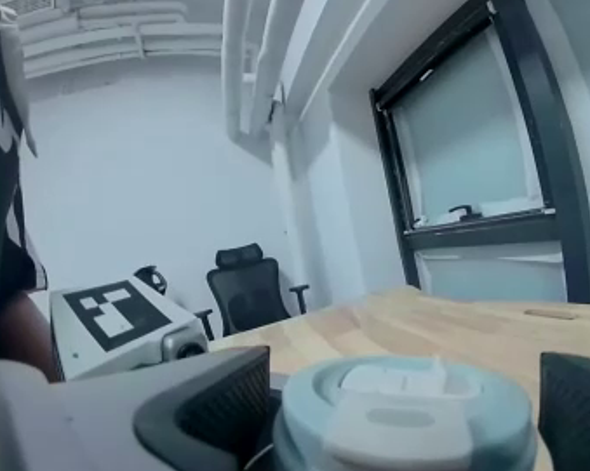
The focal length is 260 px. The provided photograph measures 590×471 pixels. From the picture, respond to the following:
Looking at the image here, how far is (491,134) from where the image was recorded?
2.431 ft

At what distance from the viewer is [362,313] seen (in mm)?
750

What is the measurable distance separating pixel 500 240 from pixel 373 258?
2.185ft

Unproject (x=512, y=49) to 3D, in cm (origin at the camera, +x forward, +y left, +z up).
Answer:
(51.3, -60.8, 59.9)

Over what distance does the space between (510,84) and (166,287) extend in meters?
2.351

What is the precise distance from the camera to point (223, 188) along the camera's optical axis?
2.241m

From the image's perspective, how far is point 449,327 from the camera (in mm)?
463

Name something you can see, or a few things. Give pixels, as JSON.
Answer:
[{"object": "pale blue lid", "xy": [406, 457]}]

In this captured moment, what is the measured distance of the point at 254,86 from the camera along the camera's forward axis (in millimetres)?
1586

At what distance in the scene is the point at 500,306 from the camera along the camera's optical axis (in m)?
0.460

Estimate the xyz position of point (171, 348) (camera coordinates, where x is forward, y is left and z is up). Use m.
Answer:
(0.159, 0.077, -0.066)

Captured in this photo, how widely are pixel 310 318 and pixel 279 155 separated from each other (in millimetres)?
1332

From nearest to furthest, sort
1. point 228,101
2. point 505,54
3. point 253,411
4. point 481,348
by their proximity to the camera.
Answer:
1. point 253,411
2. point 481,348
3. point 505,54
4. point 228,101

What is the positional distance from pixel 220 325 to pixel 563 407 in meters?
2.332

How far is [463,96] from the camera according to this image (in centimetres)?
83.0

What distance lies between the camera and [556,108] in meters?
0.423

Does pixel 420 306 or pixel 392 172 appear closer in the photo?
pixel 420 306

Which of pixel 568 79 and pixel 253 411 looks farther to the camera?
pixel 568 79
